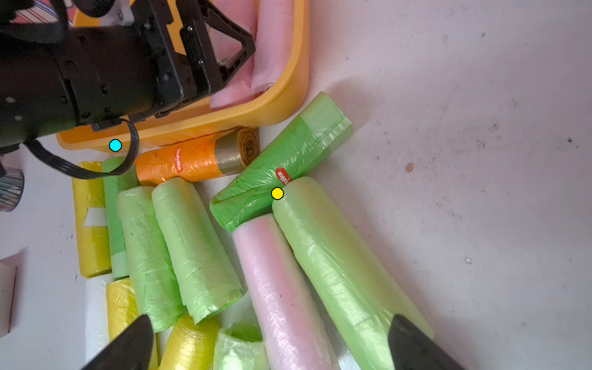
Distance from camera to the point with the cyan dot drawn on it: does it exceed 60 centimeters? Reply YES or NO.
NO

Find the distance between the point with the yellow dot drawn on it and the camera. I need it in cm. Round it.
In camera coordinates, the point with the yellow dot drawn on it has a depth of 23 centimeters.

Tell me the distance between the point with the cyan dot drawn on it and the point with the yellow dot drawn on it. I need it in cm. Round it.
Measured in 3D, the distance from the point with the cyan dot drawn on it to the point with the yellow dot drawn on it is 21 centimeters.

